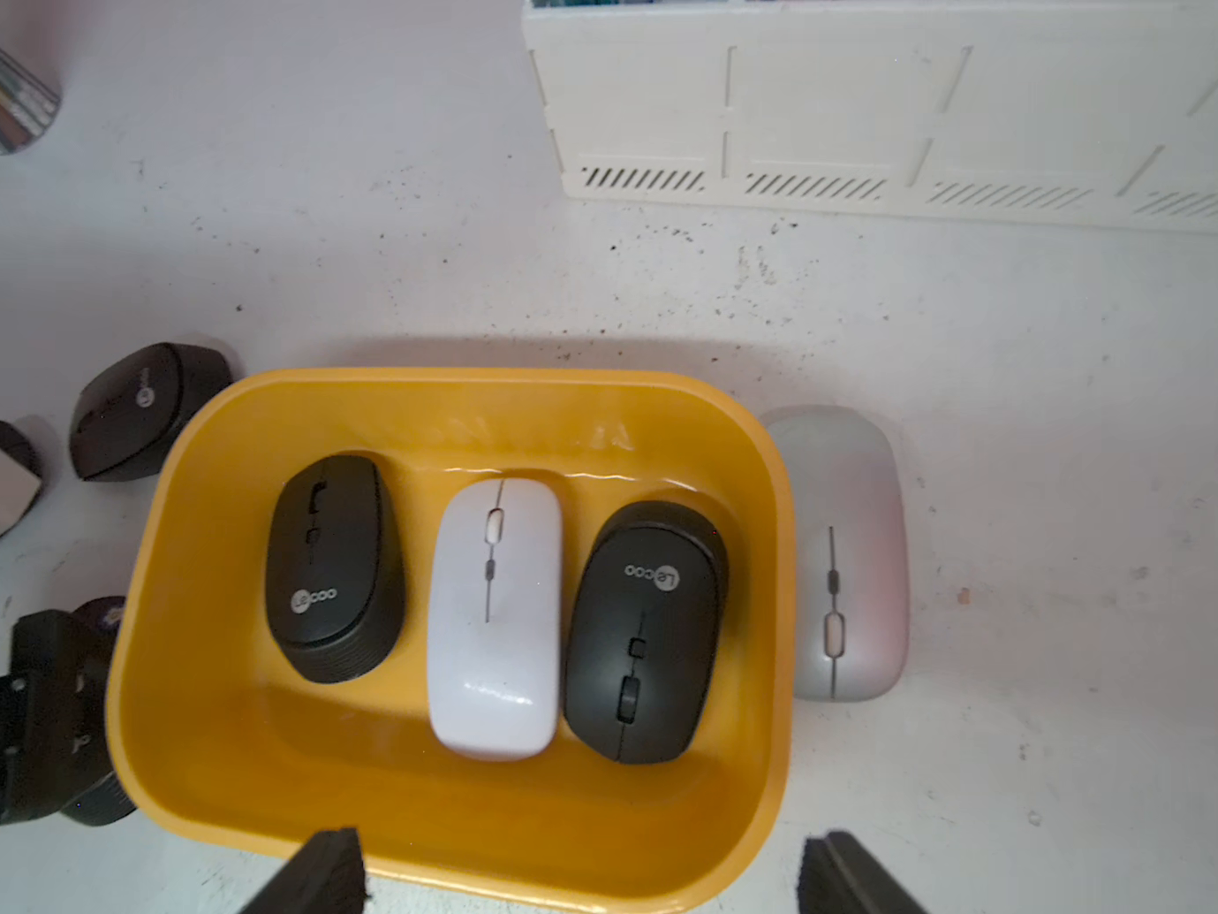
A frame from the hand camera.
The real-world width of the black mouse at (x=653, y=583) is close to 5.7 cm.
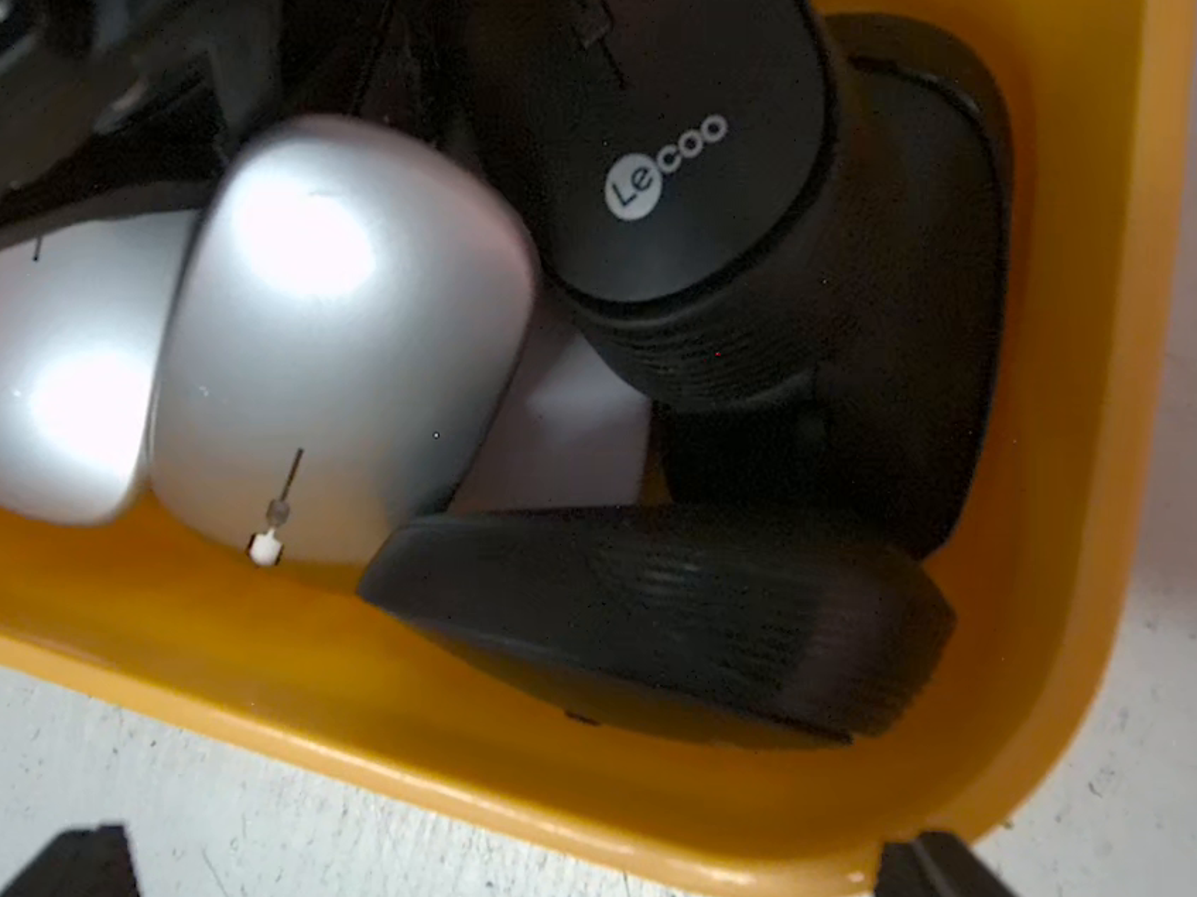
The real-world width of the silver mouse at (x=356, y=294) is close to 5.9 cm.
